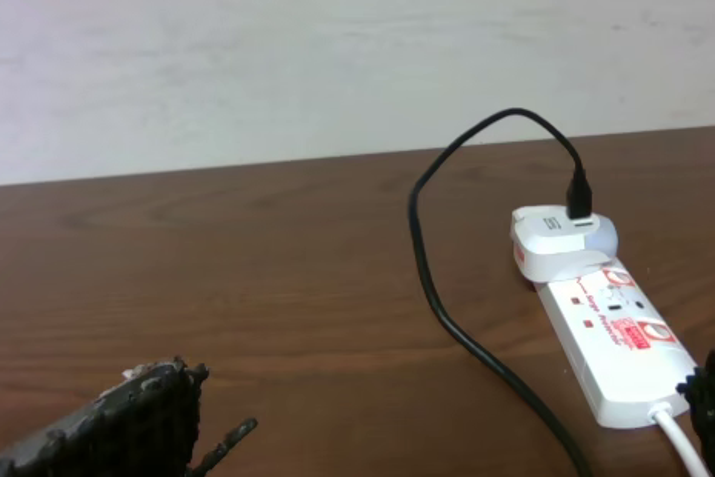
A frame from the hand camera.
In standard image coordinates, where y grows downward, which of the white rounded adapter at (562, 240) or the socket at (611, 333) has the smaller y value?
the white rounded adapter
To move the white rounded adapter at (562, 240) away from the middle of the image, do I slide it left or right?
right
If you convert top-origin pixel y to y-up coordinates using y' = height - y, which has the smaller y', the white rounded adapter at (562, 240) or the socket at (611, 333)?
the socket
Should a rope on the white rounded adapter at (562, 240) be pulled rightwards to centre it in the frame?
no
